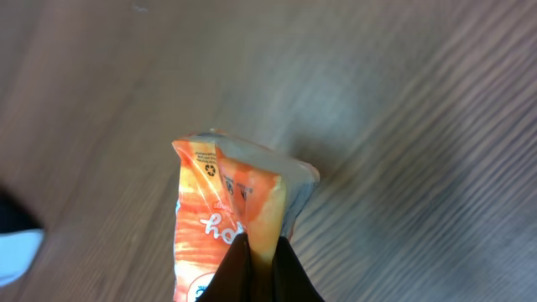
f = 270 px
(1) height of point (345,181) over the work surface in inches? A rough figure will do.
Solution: It's 0 in up.
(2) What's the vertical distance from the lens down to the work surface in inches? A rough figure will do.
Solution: The camera is at 9 in.
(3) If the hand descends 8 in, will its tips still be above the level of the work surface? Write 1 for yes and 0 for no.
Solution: 0.
